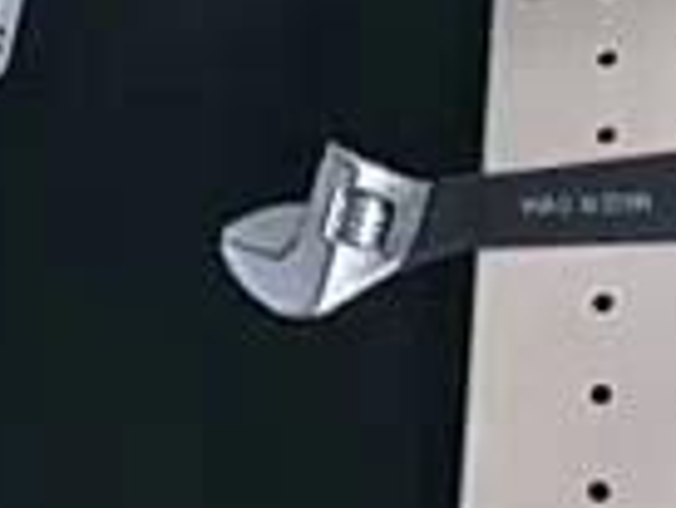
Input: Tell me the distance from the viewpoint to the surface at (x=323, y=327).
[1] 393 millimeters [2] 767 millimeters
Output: [1]
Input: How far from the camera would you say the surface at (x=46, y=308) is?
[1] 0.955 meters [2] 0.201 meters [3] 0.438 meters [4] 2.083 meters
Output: [3]
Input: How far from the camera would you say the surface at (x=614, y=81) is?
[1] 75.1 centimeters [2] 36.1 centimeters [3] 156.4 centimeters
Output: [2]
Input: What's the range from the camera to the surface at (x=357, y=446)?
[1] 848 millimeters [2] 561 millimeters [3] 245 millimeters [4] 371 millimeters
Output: [4]
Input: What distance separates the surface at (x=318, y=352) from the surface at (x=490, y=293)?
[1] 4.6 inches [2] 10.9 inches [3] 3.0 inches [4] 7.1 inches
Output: [3]
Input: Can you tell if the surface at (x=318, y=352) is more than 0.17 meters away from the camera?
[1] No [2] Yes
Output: [2]
